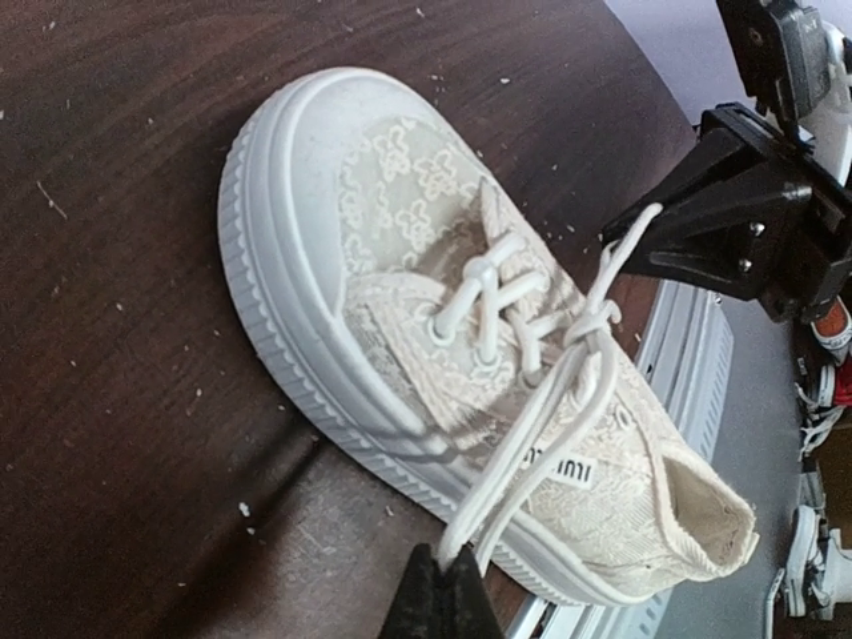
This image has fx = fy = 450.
lateral move to align with the shoe at 404,305 - 0.01 m left
end effector approach offset of the shoe at 404,305 - 0.05 m
